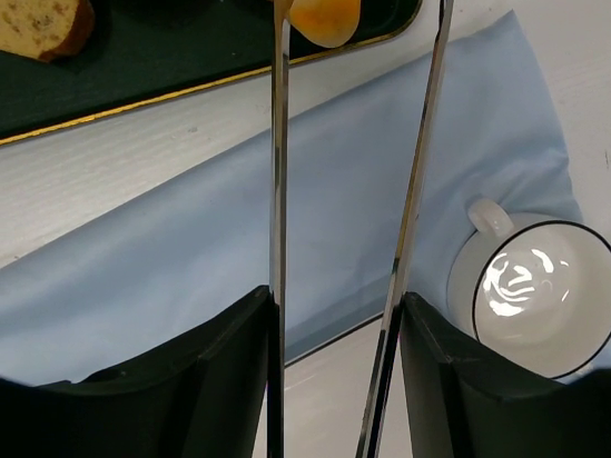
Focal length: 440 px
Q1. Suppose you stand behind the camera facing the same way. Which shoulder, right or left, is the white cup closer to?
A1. right

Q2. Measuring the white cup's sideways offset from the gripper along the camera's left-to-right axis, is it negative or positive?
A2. positive

